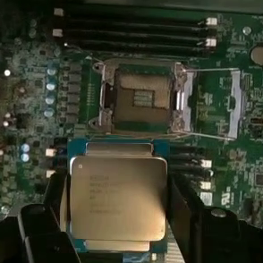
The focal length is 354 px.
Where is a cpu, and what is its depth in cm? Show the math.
Position in the image: (119, 195)
Endpoints: (115, 142), (115, 251)
Apparent span = 251 - 142 = 109 px
True span ≈ 4.4 cm
Distance = focal length · true span / apparent span = 354 · 4.4 / 109 = 14.3 cm
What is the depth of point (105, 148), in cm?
15.0
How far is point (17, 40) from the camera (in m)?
0.359
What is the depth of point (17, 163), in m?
0.354
